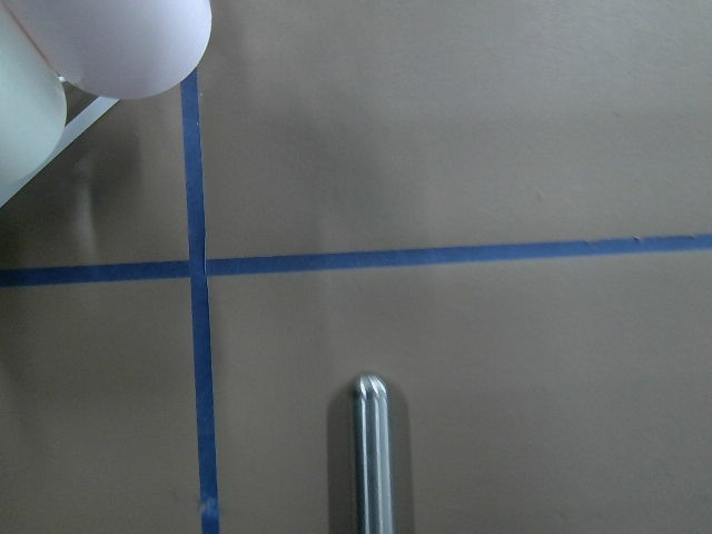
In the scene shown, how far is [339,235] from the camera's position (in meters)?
0.316

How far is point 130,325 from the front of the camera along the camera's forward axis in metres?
0.307

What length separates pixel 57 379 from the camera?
0.997 ft

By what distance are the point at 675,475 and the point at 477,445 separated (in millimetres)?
131

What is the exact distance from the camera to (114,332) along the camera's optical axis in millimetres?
307

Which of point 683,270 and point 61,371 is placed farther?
point 683,270

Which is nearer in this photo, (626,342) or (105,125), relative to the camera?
(105,125)

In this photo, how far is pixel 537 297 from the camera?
32.4cm

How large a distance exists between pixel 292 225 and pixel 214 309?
6.9cm

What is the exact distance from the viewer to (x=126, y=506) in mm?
305

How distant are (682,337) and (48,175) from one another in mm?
403

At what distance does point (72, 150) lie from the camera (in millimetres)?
306

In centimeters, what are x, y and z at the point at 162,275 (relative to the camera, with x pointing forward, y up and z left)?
(30.9, -0.3, 11.5)

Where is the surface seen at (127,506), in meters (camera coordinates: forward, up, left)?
(0.305, -0.140, 0.136)

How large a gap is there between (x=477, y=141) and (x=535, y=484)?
0.710 ft

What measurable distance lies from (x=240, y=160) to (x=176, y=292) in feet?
0.288

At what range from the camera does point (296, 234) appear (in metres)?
0.315

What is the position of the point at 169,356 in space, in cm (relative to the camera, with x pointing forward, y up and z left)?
(30.9, -5.2, 11.1)

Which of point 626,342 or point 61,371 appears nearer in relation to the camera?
point 61,371

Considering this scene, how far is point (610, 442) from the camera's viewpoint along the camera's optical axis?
1.068 ft

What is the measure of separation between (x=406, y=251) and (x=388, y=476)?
0.133 m
